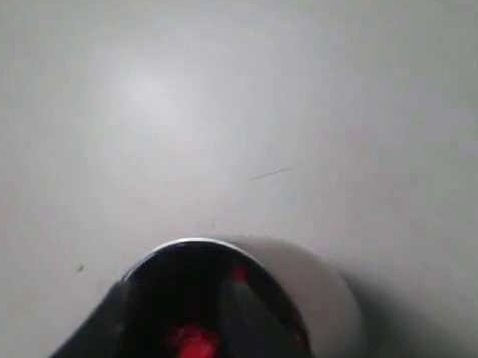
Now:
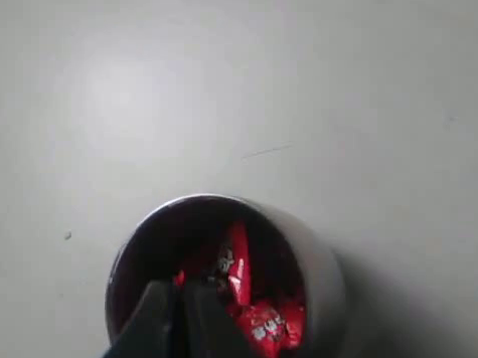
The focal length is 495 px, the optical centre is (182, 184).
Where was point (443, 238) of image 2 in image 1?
[475, 262]
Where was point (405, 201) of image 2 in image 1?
[429, 221]
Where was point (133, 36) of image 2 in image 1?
[130, 59]
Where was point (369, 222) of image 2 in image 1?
[391, 246]
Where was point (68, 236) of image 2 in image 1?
[80, 268]
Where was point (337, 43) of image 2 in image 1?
[342, 49]
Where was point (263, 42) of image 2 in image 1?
[262, 55]
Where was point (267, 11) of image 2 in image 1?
[265, 21]
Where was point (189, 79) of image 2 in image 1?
[189, 100]
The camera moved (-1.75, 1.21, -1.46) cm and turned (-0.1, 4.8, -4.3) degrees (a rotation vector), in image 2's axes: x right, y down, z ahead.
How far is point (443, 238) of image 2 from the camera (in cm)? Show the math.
Same point in image 1: (475, 262)
Lens distortion: small
With the camera's turn undone = (475, 262) rotated by (0.1, -4.8, 4.3) degrees = (415, 277)
Disparity in y = 277 − 238 = 39 px
Pixels from centre = 277 − 184 = 93 px
Depth = (focal length × move down − pixels from centre × move ahead) ÷ disparity = (495 × 1.21 − 93 × (-1.46)) ÷ 39 = (598.95 − (-135.78)) ÷ 39 = 734.73 ÷ 39 = 18.8 cm
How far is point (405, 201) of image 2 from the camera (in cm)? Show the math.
Same point in image 1: (429, 221)
Lens distortion: small
With the camera's turn undone = (429, 221) rotated by (0.1, -4.8, 4.3) degrees = (376, 235)
Disparity in y = 235 − 201 = 34 px
Pixels from centre = 235 − 184 = 51 px
Depth = (focal length × move down − pixels from centre × move ahead) ÷ disparity = (495 × 1.21 − 51 × (-1.46)) ÷ 34 = (598.95 − (-74.46)) ÷ 34 = 673.41 ÷ 34 = 19.8 cm
